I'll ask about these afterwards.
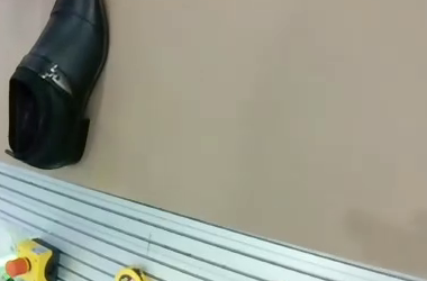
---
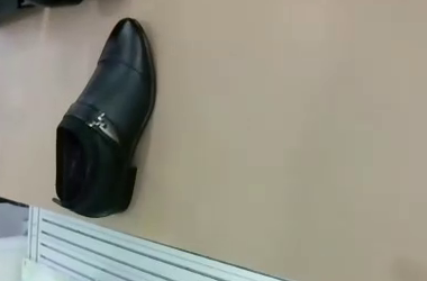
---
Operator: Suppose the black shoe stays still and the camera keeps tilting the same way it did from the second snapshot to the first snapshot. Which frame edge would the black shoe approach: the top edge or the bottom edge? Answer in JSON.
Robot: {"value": "the top edge"}
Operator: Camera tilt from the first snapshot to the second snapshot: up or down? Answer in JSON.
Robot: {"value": "up"}
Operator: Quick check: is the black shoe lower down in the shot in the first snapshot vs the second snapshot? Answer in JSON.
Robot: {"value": "no"}
